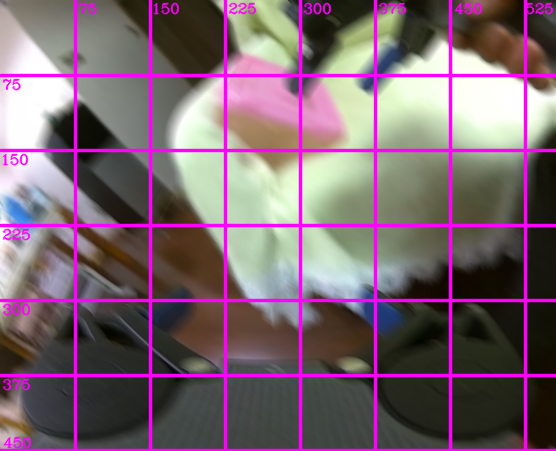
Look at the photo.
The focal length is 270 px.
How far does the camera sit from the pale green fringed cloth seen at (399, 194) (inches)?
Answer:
11.1 in
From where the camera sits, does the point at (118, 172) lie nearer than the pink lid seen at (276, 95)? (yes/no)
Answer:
no
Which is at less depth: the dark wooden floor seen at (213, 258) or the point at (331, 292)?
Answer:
the point at (331, 292)
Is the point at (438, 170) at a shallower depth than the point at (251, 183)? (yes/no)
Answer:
yes
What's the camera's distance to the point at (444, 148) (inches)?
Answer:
9.9 in
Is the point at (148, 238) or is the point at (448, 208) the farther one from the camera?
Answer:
the point at (148, 238)
